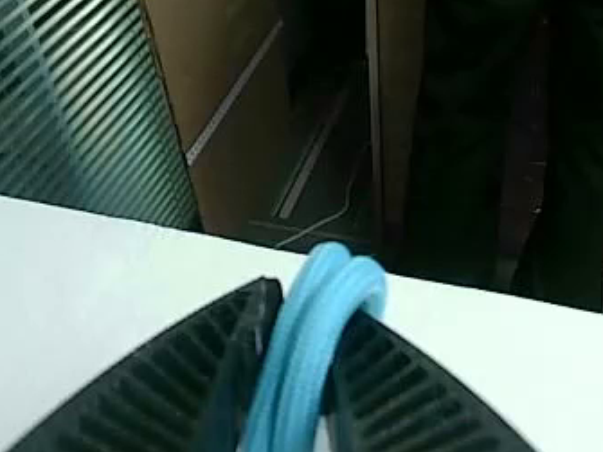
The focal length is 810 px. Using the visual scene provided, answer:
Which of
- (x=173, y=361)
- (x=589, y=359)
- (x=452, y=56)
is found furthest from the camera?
(x=452, y=56)

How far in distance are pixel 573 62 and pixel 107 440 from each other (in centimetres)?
110.9

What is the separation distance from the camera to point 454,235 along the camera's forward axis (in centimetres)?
139.3

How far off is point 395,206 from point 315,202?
255mm

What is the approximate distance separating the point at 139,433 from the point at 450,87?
1136mm

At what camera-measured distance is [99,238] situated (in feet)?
1.938

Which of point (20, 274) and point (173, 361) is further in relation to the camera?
point (20, 274)

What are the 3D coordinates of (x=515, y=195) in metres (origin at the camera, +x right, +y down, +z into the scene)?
(0.398, -0.057, 1.494)

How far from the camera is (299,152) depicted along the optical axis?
2041 millimetres

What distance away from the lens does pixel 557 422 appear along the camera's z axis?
0.448m

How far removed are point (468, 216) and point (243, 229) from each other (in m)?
0.643

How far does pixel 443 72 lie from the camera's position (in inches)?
46.26

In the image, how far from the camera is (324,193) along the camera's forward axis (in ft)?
6.302

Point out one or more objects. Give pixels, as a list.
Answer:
- blue cord (299, 364)

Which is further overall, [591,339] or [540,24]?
[540,24]

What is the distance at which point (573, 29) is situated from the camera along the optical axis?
1.063 meters

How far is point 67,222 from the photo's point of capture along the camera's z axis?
1.997ft

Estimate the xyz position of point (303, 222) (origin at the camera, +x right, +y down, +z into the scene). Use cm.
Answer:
(0.4, -0.8, 185.7)
